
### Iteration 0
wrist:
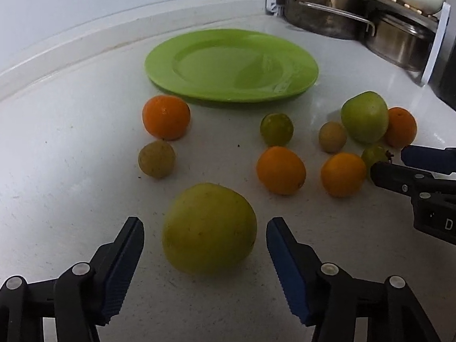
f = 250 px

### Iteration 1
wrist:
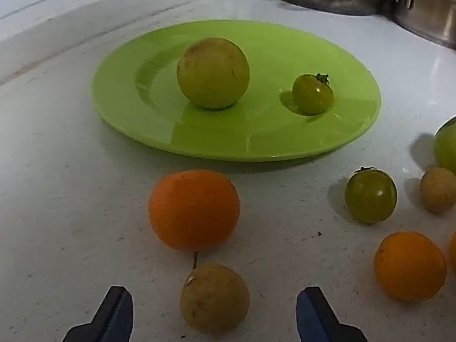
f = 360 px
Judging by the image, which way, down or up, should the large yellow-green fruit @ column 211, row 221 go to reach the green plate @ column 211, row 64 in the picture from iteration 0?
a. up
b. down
a
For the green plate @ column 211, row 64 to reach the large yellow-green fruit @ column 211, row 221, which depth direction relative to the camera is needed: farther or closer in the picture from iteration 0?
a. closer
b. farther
a
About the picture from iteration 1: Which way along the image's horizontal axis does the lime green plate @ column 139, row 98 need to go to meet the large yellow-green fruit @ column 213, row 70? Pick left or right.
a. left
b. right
b
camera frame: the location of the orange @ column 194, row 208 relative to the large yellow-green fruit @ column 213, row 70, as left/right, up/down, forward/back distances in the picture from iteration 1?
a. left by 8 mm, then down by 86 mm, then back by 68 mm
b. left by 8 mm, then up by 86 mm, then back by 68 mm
a
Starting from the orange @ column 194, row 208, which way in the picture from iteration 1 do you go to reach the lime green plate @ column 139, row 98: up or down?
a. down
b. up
b
